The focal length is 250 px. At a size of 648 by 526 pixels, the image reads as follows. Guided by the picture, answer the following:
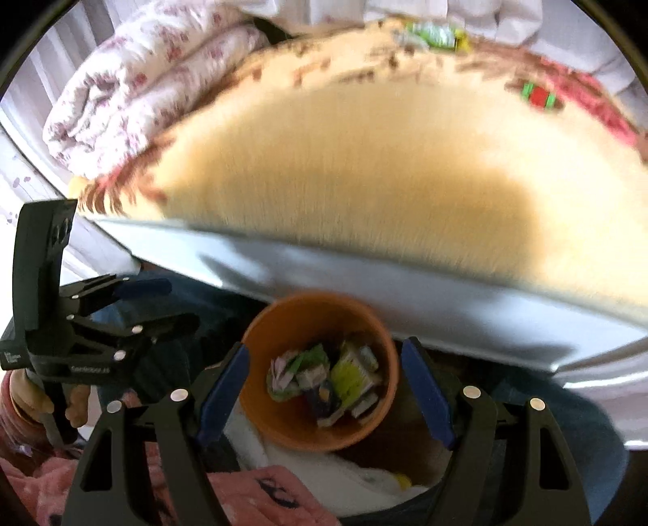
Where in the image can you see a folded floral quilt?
[134,89]

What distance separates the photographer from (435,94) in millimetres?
142

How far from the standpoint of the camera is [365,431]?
0.27m

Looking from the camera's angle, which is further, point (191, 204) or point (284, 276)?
point (284, 276)

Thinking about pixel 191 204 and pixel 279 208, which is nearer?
pixel 279 208

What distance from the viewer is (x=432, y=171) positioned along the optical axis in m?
0.11

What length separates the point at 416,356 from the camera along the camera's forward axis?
3.65 inches

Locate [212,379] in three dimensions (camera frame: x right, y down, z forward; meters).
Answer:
(-0.041, 0.035, 0.077)

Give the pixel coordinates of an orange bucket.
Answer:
(364, 323)

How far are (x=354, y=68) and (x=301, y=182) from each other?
0.25 m

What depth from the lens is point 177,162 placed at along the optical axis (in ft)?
0.63

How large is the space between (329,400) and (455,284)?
12.54 inches

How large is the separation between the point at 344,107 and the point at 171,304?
0.36 m

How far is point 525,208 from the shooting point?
0.307 ft

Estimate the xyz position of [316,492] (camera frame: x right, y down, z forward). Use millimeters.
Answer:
(-13, 269, 232)

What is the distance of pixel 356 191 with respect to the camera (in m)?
0.13

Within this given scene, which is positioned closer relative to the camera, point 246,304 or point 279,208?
point 279,208

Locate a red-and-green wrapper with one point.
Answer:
(538, 94)

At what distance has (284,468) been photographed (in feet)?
0.67

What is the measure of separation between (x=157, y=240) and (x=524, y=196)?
0.63 meters

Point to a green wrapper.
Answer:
[435, 34]
